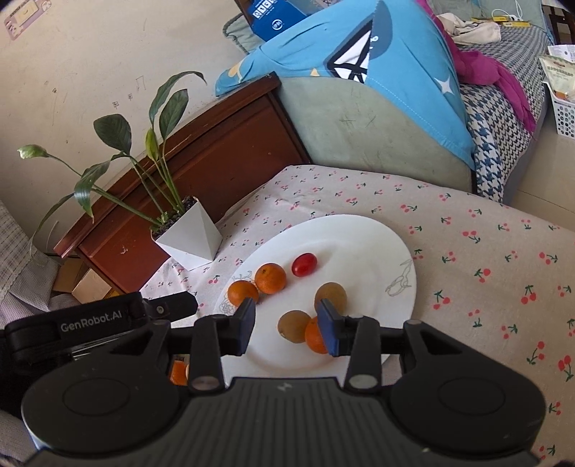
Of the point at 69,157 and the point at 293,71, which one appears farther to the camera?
the point at 69,157

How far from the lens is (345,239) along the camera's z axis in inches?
10.54

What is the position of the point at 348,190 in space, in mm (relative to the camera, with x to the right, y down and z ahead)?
(86, -67, 342)

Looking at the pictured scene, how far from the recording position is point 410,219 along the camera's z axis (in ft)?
0.81

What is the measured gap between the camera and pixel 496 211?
19.5 centimetres

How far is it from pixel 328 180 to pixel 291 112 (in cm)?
18.2

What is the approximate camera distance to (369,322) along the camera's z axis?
0.292 ft

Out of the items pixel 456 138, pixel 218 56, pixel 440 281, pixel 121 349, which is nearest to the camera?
pixel 121 349

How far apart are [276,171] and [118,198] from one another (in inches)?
11.57

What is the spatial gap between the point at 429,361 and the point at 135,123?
0.87 metres

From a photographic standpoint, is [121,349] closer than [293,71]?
Yes

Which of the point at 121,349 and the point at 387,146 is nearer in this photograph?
the point at 121,349

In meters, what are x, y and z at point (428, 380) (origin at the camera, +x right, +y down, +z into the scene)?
(0.036, 0.034, 0.052)

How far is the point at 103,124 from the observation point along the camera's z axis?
1.107 ft

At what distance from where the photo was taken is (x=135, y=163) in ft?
1.17

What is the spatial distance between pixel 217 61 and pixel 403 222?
790 millimetres

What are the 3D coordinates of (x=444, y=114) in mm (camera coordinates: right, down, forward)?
(180, -142, 235)

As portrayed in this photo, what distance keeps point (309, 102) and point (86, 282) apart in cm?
60.4

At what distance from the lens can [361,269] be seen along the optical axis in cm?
23.6

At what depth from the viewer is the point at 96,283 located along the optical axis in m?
0.51

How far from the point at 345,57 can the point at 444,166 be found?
0.18 m

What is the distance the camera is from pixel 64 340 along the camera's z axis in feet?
0.28

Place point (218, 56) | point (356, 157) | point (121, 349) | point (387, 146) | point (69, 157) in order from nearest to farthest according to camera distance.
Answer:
point (121, 349) → point (387, 146) → point (356, 157) → point (69, 157) → point (218, 56)
